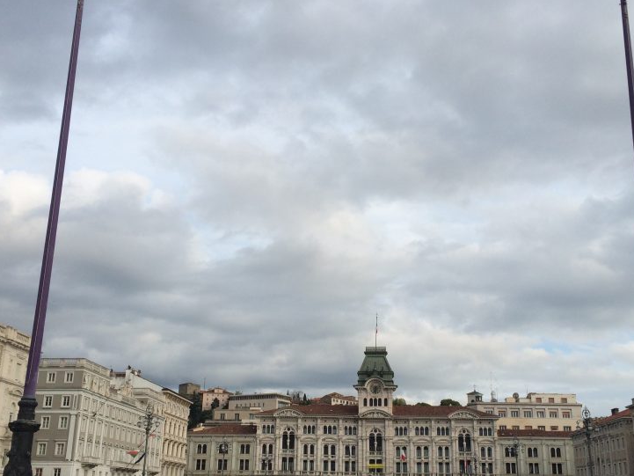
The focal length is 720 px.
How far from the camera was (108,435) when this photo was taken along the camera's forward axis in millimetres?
75218

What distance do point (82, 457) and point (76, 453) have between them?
51.0 inches

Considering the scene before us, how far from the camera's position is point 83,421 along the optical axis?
68.7 m

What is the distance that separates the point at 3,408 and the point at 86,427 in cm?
1408

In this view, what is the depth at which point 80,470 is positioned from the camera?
221 feet

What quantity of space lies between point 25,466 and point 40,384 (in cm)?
5185

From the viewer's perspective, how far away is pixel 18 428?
20840 millimetres

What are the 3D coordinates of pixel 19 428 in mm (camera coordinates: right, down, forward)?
(-8504, 5453, 20823)

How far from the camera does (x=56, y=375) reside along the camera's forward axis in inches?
2719

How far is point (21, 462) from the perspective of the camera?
20688mm

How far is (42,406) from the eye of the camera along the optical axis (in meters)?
68.7

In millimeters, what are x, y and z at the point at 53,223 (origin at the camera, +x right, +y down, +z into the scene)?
(-8536, -471, 23777)

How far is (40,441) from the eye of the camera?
6682 cm

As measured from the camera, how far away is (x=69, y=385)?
224 ft

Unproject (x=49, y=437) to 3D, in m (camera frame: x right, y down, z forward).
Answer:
(-24.68, 18.49, 67.04)
